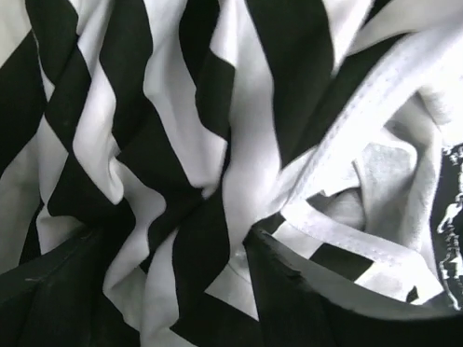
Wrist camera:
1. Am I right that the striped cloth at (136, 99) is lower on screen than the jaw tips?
No
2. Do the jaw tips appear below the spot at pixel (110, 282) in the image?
No
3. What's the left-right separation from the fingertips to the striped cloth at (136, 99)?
Left by 12 mm
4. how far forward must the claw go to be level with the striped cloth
14 mm
